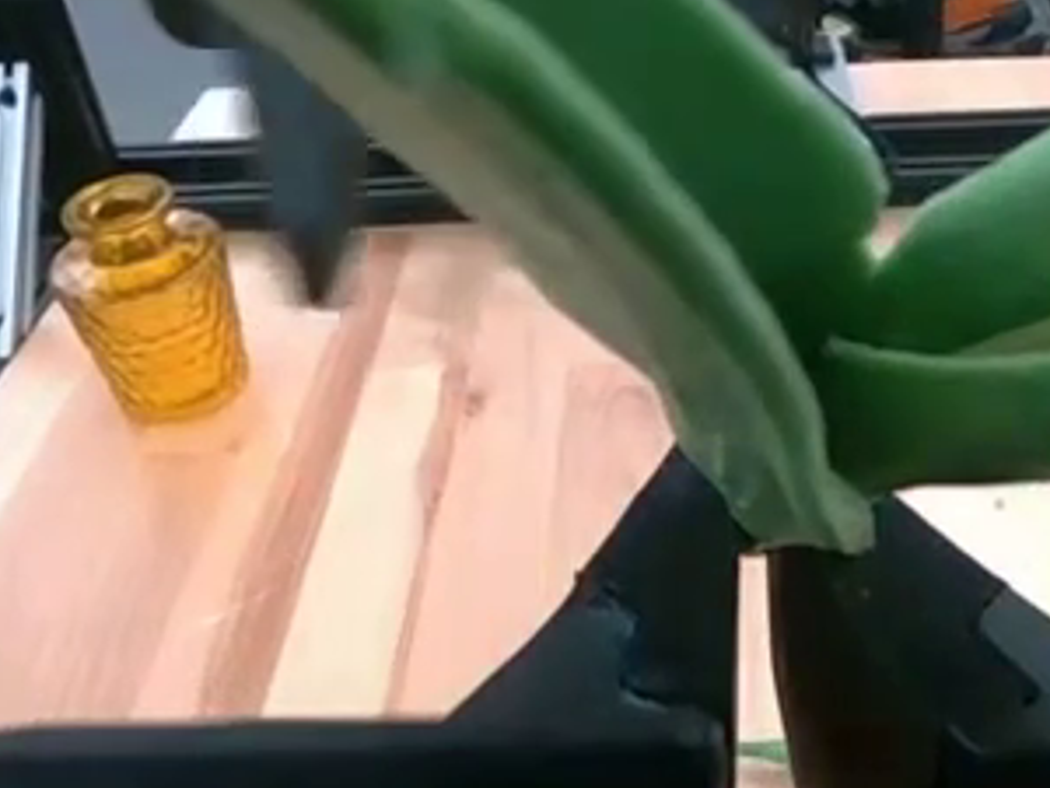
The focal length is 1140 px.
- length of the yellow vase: 11 cm
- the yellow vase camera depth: 48 cm
